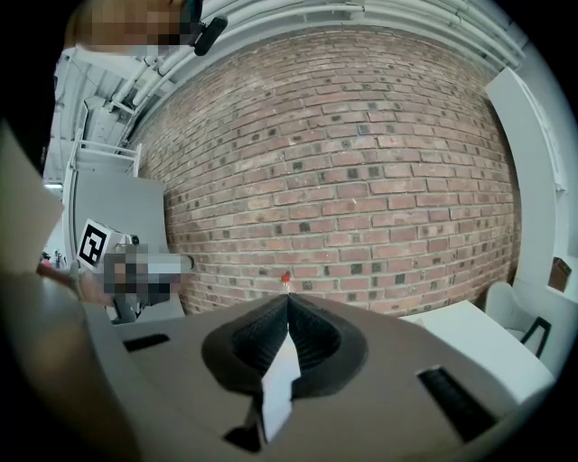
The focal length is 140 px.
Tell me if the spot at pixel [295, 136] is nearer to the camera than 0.71 m.
(A) No (B) Yes

(B) Yes

What distance separates the spot at pixel [251, 235] from the camera?
(A) 0.274 m (B) 0.396 m (C) 0.573 m (D) 0.829 m

(C) 0.573 m

Can you see whether the spot at pixel [193, 306] or the spot at pixel [291, 157] is farther from the camera?
(A) the spot at pixel [291, 157] (B) the spot at pixel [193, 306]

(B) the spot at pixel [193, 306]

Which is closer: the spot at pixel [230, 235], the spot at pixel [336, 228]?
(A) the spot at pixel [230, 235] (B) the spot at pixel [336, 228]

(B) the spot at pixel [336, 228]

